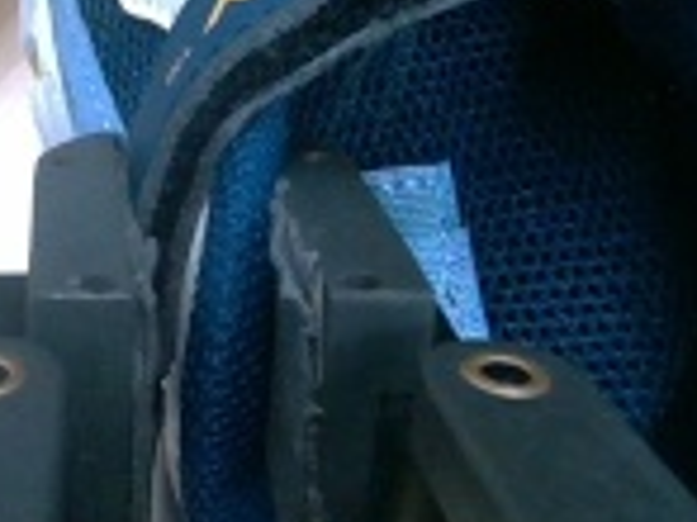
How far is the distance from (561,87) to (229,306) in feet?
0.191

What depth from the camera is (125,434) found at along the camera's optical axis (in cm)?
8.3

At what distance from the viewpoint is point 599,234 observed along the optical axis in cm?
13.5

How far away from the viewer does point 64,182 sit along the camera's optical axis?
0.317 feet

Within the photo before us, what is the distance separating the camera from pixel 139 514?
86mm

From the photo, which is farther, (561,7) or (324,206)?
(561,7)

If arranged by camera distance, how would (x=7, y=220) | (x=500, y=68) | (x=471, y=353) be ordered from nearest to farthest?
1. (x=471, y=353)
2. (x=500, y=68)
3. (x=7, y=220)

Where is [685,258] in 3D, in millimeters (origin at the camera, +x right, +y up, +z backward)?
(39, 0, -136)

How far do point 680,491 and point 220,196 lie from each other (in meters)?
0.047

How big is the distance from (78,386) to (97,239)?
0.014m

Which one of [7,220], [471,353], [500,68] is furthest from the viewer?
[7,220]

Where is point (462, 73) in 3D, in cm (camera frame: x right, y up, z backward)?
(1.3, 2.3, -13.1)

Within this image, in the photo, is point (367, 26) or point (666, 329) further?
point (666, 329)

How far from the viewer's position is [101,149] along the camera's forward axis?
0.105 meters

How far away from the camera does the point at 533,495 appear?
6.8 centimetres

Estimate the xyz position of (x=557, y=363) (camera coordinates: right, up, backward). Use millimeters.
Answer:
(15, -8, -84)

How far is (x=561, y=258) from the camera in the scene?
5.35 inches

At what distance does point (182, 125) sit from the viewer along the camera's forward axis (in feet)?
0.304

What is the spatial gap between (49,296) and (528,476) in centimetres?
3.7

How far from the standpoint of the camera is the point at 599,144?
13.5 centimetres

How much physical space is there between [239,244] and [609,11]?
61 mm

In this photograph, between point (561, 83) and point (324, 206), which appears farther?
point (561, 83)

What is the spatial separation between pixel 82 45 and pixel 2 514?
86 mm
